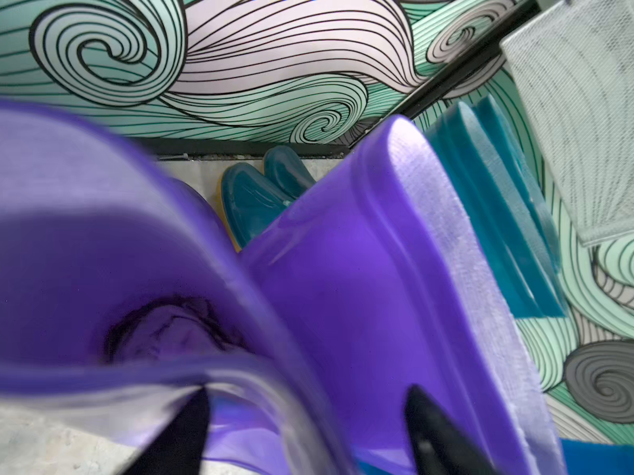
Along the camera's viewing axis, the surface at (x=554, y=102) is 351 mm out.
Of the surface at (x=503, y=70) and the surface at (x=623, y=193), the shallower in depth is the surface at (x=623, y=193).
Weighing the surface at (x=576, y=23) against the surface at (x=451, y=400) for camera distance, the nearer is the surface at (x=451, y=400).
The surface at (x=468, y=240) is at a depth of 114 mm.
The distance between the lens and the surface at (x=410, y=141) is 107 mm.
